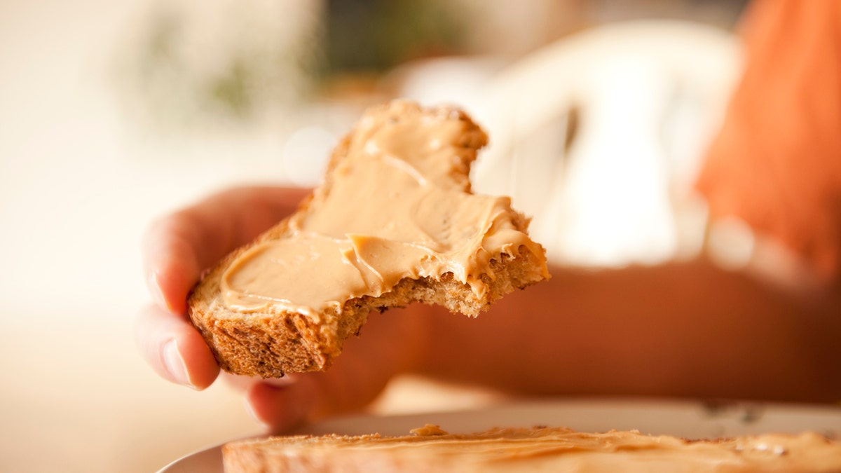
* **the slice of toast near x=367, y=247 camera depth:** 29.1 cm.
* **the whole wheat bread slice near x=335, y=326 camera depth:** 28.4 cm.
* **the surface at x=495, y=259 camera depth:** 28.0 cm.
